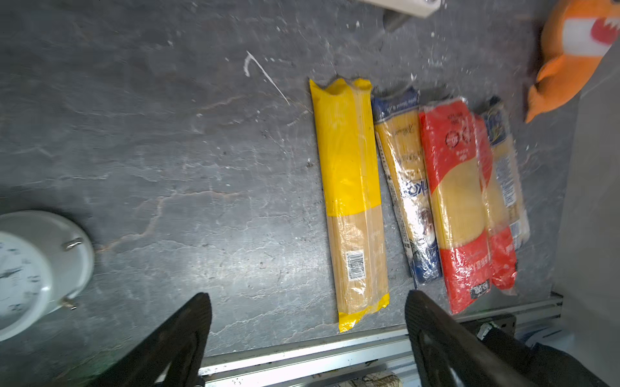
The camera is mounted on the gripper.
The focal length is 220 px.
Which lateral side of the red-ended pack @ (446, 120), as seen in the photo, are the fingertips on?
left
Name the horizontal side of the gripper, as seen in the picture, where the yellow-ended spaghetti bag @ (343, 112) is.
right
With this view, which vertical direction should the gripper go to avoid bumping into the red-ended pack?
down
Would a 0.3 m forward shift leave the gripper's fingertips beyond the red-ended pack?
yep
